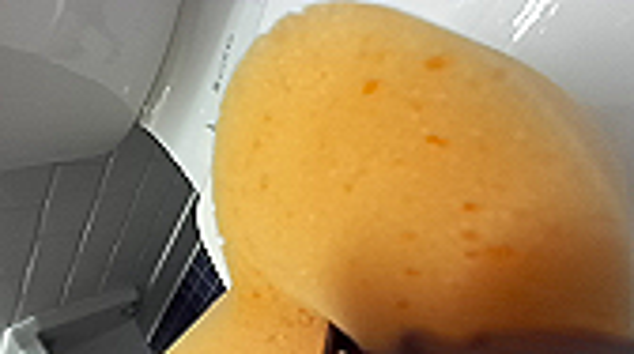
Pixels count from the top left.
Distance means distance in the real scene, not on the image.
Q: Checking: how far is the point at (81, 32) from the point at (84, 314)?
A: 28 inches.
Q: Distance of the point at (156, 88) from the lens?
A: 13 inches.
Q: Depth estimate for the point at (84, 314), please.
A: 29 inches.
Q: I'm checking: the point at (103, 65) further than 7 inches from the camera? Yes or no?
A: Yes.
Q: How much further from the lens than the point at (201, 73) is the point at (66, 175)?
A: 9 inches.
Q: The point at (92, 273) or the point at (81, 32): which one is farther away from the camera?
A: The point at (92, 273).
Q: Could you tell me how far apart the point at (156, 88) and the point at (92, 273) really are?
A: 23 inches.
